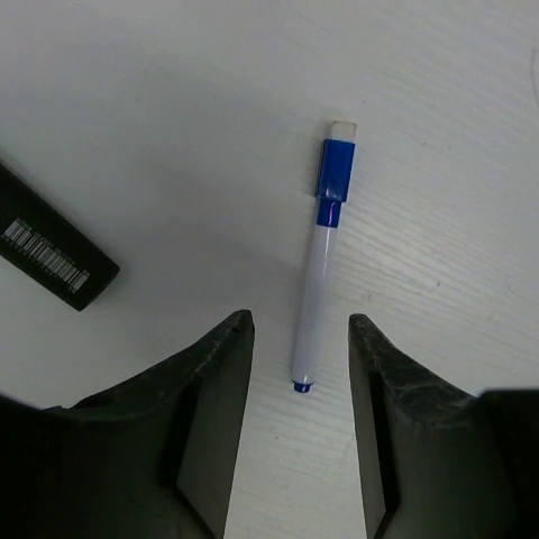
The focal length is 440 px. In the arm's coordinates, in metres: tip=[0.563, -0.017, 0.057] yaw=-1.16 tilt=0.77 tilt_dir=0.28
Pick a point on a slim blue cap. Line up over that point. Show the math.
Slim blue cap: pixel (337, 152)
Spot straight below the gripper: (292, 303)
Error right in the image ~ 0.017 m
Error up in the image ~ 0.060 m
Image right, in the arm's axes = (cos(yaw), sin(yaw)) = (cos(-1.16), sin(-1.16)) = (0.399, -0.917)
Image up, in the arm's axes = (-sin(yaw), cos(yaw)) = (0.917, 0.399)
Move = error right * image right + error up * image up = 0.017 * (0.399, -0.917) + 0.060 * (0.917, 0.399) = (0.062, 0.008) m
New position = tip + move = (0.563, -0.017) + (0.062, 0.008) = (0.625, -0.009) m
Distance to move = sqrt(0.062**2 + 0.008**2) = 0.063 m
Lined up to begin with (within 0.02 m)? 0.063 >= 0.02, so no
